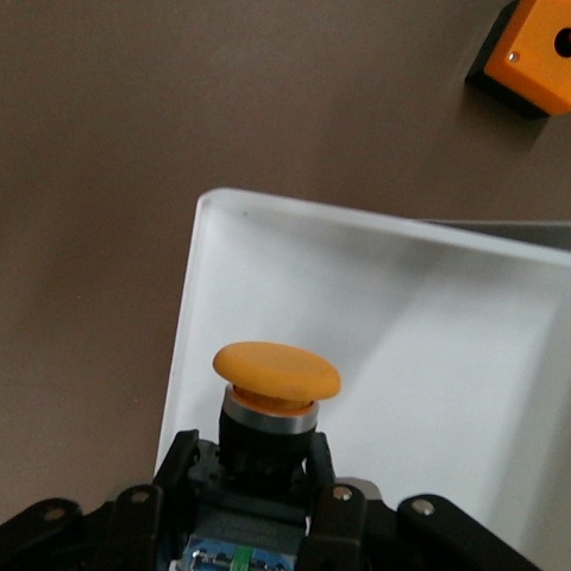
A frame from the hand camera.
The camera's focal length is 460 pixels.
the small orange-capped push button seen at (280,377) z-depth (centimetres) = 13.0
